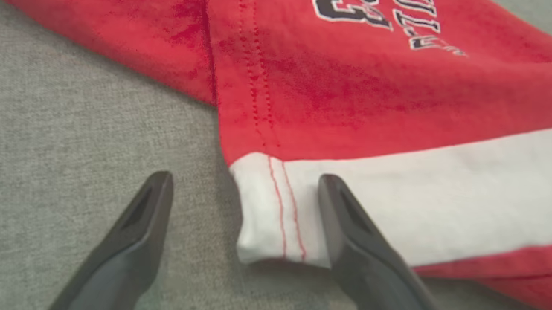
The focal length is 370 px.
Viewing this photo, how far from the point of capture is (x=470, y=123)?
133mm

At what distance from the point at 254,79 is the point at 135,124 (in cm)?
4.7

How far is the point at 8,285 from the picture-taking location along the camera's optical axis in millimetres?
91

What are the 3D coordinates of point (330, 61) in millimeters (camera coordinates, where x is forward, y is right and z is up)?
(130, 19, 32)

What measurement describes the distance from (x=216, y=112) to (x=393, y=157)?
67 millimetres

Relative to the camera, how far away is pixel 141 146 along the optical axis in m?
0.126

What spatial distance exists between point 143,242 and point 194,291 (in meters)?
0.036

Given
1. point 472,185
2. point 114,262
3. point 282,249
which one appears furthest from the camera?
point 472,185

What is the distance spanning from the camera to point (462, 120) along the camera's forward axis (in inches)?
5.26

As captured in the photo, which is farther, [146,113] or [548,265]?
[146,113]

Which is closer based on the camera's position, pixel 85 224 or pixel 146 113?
pixel 85 224

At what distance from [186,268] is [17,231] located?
0.052m

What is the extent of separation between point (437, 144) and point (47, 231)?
0.130 m

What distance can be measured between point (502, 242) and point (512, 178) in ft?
0.075

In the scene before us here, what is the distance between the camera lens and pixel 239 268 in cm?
11.3

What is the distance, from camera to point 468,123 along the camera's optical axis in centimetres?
13.3

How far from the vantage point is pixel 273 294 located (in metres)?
0.112

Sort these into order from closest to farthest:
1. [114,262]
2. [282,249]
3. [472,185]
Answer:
[114,262], [282,249], [472,185]

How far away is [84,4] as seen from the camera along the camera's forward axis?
13.5 centimetres

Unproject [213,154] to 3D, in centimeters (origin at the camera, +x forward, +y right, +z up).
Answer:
(13.3, -2.3, 0.0)

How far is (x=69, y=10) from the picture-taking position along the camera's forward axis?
0.442 feet

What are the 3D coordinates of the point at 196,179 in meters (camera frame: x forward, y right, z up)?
(0.125, -0.028, -0.009)

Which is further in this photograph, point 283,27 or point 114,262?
point 283,27
